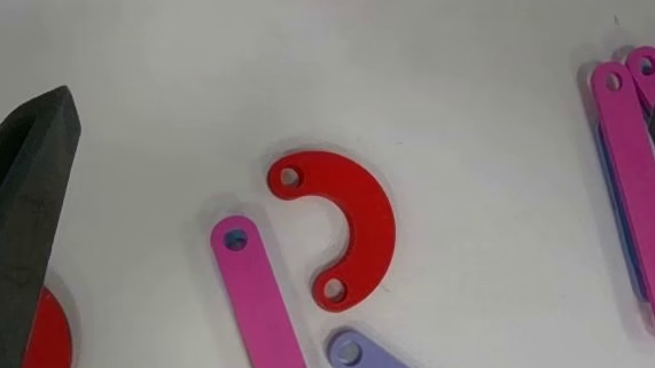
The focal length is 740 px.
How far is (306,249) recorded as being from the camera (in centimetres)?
31.5

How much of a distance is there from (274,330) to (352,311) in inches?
1.42

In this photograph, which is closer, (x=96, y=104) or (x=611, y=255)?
(x=96, y=104)

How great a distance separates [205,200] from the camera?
0.309 meters

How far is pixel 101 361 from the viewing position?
0.967 feet

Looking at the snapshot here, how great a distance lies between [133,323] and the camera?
0.298 metres

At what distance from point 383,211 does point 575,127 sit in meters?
0.102

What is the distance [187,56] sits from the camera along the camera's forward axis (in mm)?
314

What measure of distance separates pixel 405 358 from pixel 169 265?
0.107m

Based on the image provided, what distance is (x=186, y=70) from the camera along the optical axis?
313 millimetres

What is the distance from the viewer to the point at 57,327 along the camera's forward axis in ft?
0.940

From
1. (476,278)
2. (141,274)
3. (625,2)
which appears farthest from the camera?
(625,2)

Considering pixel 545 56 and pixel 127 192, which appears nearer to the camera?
pixel 127 192

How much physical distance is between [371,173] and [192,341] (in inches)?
3.98

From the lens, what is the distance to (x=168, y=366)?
299 mm

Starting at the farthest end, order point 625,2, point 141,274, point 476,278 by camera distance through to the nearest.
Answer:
point 625,2 → point 476,278 → point 141,274

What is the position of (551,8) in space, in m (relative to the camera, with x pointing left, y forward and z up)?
(-0.106, 0.348, 0.083)

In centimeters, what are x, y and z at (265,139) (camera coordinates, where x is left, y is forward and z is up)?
(2.7, 31.6, 2.0)

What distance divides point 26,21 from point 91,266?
0.106 metres

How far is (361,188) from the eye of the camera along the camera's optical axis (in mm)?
316

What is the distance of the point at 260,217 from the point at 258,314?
0.041m

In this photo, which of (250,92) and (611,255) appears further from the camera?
(611,255)

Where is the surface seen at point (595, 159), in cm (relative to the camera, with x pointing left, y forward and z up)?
(-12.4, 34.4, 1.2)
